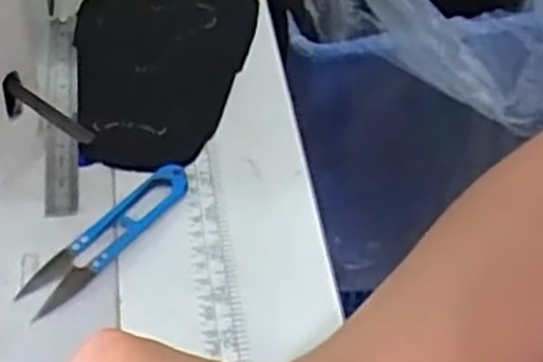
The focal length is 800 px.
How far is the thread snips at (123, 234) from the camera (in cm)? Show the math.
Opposite edges: (18, 300), (179, 166)
Physical span ≈ 11.8 cm
Span in the image = √((179 - 18)² + (300 - 166)²) = 209 px
Depth = focal length · physical span / span in the image = 800 · 11.8 / 209 = 45.2 cm
